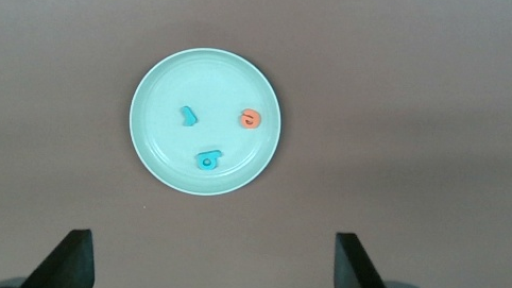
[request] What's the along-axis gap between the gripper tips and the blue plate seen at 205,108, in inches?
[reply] Close to 15.6 inches.
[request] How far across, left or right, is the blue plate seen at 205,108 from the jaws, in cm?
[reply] Something like 3.9 centimetres to the left.
